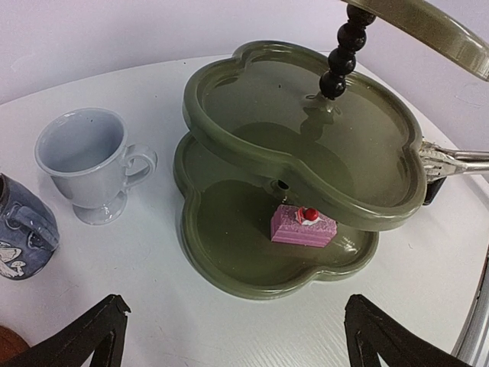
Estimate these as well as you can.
Suppose the gripper extends 300 mm forward. Do the fingertips end up beyond the point level with the pink pastry located at x=299, y=225? (yes/no)
yes

The pink pastry located at x=299, y=225 doesn't move. Which way, right or left, does the cup located at x=82, y=151 need to travel in the image to reach it?
right

As the frame is displayed, does the cup located at x=82, y=151 sit down or up from the pink pastry located at x=299, y=225?
up

Moving 90 mm along the pointing direction, do the gripper's fingertips undershoot the cup located at x=82, y=151? (yes/no)
yes

